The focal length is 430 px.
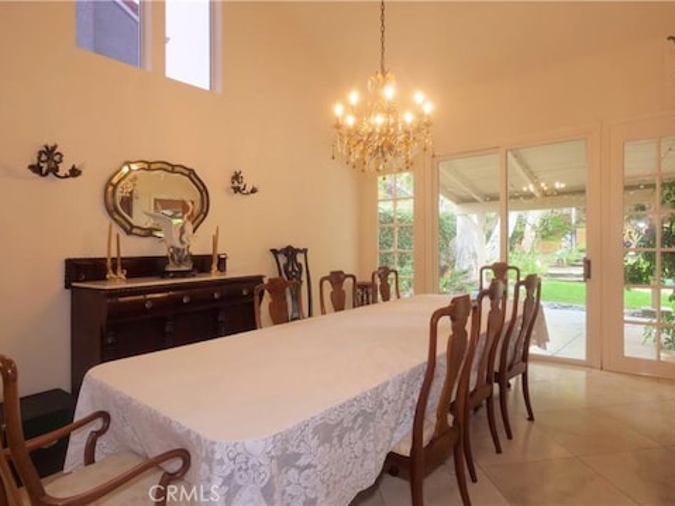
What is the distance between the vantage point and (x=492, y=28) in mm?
3893

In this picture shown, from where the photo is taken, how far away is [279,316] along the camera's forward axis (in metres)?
2.57

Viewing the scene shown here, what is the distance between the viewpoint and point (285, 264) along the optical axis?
171 inches

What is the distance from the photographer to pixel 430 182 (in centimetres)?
486

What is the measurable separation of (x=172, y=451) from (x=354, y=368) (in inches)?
27.4

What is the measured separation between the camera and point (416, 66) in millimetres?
4519

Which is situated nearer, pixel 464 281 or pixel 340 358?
pixel 340 358

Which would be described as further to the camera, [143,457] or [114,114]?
[114,114]

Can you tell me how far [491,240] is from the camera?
178 inches

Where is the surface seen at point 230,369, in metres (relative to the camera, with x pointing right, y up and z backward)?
(-0.40, -0.44, -1.61)

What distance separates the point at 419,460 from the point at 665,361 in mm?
3205

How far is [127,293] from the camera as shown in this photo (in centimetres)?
268

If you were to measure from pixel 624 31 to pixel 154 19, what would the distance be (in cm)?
383

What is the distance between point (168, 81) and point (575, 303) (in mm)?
4119

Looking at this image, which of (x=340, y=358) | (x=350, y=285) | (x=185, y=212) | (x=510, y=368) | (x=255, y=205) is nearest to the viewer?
(x=340, y=358)

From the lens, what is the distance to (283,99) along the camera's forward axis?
442cm

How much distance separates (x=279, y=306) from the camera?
2582 millimetres

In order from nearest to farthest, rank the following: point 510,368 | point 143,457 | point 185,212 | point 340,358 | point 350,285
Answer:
point 143,457
point 340,358
point 510,368
point 185,212
point 350,285

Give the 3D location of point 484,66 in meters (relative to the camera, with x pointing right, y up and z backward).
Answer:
(1.46, 1.85, -4.27)

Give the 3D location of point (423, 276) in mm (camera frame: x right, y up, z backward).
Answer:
(986, -274, -4911)

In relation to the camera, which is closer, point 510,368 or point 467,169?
point 510,368

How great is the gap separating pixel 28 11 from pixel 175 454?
2917 millimetres

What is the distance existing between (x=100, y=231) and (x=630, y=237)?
429 cm
